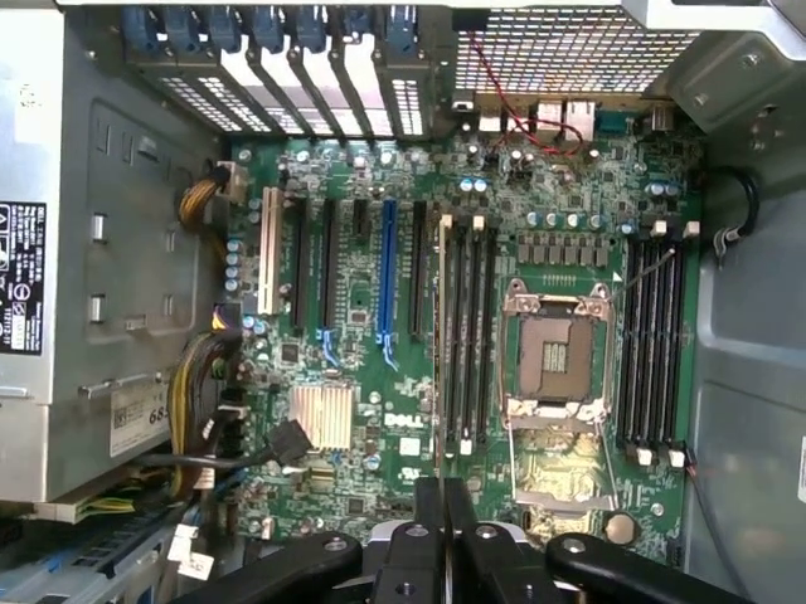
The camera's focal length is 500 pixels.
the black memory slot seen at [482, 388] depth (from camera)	34.0 centimeters.
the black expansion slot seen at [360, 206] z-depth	33.8 centimeters.
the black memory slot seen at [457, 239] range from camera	33.9 centimeters.
